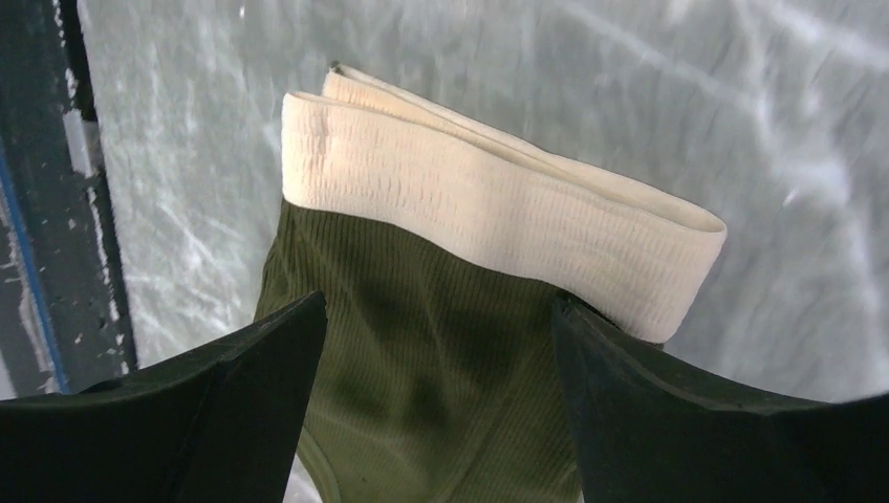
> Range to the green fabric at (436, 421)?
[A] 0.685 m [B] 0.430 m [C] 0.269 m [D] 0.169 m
D
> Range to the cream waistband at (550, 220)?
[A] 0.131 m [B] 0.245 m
A
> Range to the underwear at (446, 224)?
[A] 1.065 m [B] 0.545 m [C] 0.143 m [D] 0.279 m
C
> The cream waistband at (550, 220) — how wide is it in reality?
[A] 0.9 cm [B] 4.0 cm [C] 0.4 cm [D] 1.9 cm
B
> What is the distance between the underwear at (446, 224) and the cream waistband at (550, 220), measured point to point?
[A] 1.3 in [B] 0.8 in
A
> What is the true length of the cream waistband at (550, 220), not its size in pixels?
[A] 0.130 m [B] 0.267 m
A
